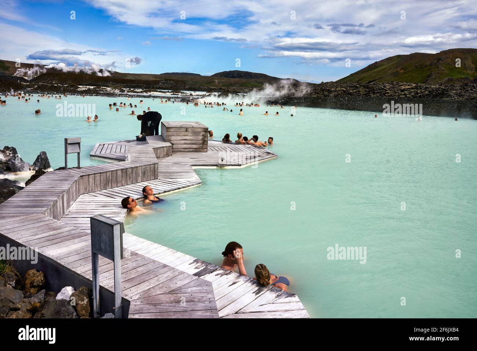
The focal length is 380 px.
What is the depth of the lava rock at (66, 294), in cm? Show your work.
Endpoints: (55, 298), (73, 288)
Real span ≈ 21.0 cm
Span in pixels = √((73 - 55)² + (298 - 288)²) = 21 px
Depth = focal length × real span / span in pixels = 380 × 21.0 / 21 = 380.0 cm
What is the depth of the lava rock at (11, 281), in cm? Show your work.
Endpoints: (3, 280), (20, 280)
Real span ≈ 19.3 cm
Span in pixels = 20 - 3 = 17 px
Depth = focal length × real span / span in pixels = 380 × 19.3 / 17 = 431.4 cm
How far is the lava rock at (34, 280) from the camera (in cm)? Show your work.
Endpoints: (34, 269), (34, 294)
Real span ≈ 28.4 cm
Span in pixels = 294 - 269 = 25 px
Depth = focal length × real span / span in pixels = 380 × 28.4 / 25 = 431.7 cm
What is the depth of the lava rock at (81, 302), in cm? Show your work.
Endpoints: (82, 286), (82, 318)
Real span ≈ 30.3 cm
Span in pixels = 318 - 286 = 32 px
Depth = focal length × real span / span in pixels = 380 × 30.3 / 32 = 359.8 cm
